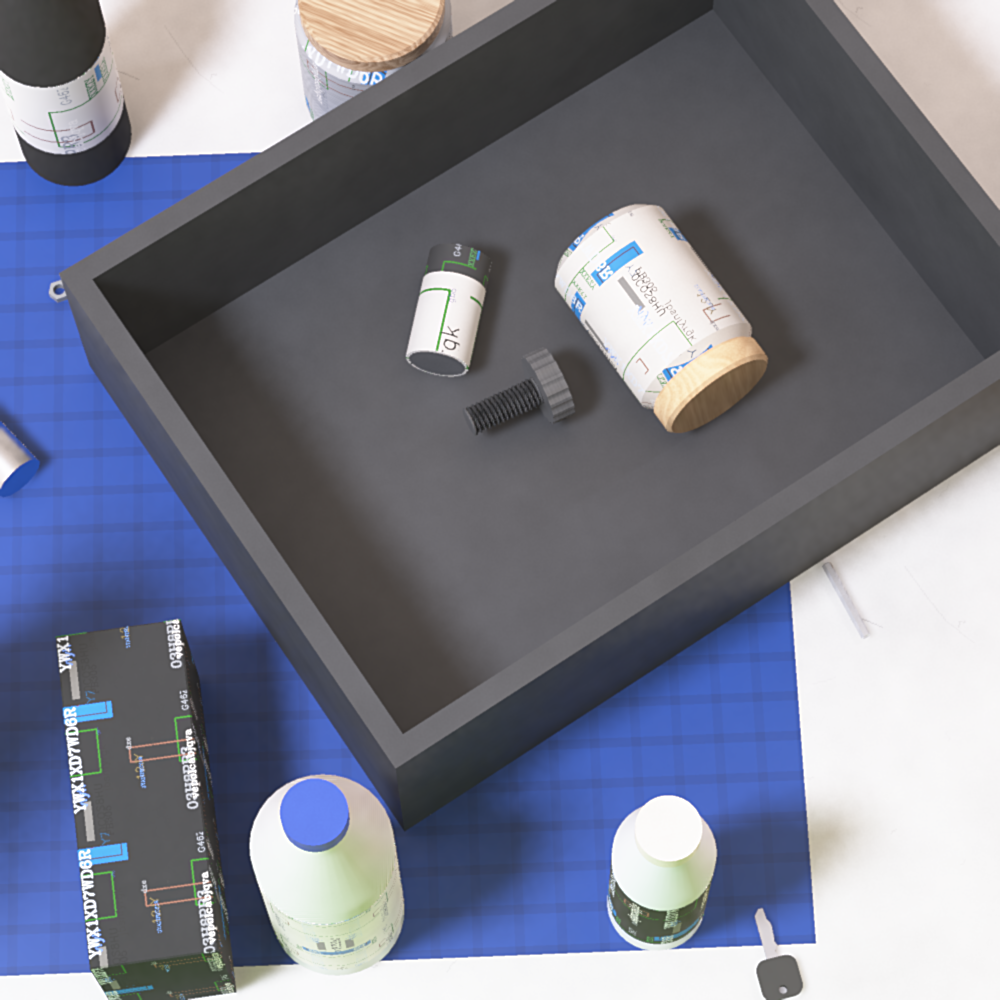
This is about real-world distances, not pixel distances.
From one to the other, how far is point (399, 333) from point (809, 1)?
27.3cm

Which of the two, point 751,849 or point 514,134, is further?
point 514,134

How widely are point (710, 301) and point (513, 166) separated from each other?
0.158 m

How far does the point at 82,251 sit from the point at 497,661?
316mm

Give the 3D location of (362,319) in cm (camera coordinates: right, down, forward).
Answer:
(-7.2, -9.4, 171.3)

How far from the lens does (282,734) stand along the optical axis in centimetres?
164.1

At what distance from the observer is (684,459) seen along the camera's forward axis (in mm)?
1685

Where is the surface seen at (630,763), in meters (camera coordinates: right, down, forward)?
(0.065, 0.131, 1.634)

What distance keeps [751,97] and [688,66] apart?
0.038m

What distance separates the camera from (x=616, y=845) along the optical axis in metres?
1.509

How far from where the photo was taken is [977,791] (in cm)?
162.8

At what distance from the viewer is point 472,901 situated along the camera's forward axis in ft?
5.286

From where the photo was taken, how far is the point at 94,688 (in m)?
1.546

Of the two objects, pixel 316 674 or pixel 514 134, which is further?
pixel 514 134

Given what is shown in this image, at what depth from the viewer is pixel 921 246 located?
169.3cm

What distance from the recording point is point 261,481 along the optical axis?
168.3 centimetres

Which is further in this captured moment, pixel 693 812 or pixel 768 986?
pixel 768 986
